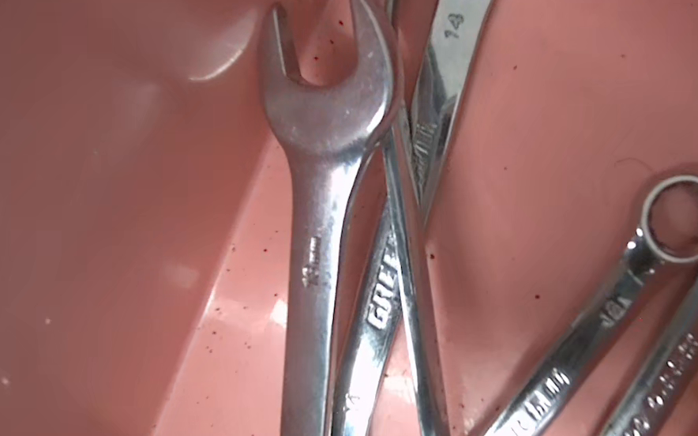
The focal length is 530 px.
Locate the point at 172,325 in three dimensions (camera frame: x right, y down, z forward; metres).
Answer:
(-0.045, 0.027, 0.151)

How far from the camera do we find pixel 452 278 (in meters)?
0.139

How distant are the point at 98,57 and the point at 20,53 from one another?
0.041 ft

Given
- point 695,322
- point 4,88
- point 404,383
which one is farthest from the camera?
point 404,383

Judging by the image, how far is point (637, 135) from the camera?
122 mm

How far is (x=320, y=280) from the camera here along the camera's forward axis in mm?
135

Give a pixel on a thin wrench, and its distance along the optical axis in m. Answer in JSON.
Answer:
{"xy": [422, 350], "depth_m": 0.136}

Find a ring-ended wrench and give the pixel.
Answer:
[576,350]

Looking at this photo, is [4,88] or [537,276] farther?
[537,276]

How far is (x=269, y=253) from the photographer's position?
152mm

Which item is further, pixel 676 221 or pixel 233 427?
pixel 233 427

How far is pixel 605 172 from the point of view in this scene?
125mm

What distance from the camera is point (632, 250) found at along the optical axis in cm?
12.3

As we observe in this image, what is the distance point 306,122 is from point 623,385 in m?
0.102

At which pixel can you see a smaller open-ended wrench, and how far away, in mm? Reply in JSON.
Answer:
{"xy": [677, 366], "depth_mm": 122}

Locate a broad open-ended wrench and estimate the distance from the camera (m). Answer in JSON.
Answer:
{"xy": [314, 268], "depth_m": 0.135}

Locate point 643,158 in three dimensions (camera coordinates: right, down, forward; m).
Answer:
(0.074, -0.014, 0.122)

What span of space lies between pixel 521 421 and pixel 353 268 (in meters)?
0.060

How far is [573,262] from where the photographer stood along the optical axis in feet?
0.425

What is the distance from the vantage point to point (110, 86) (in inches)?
3.88
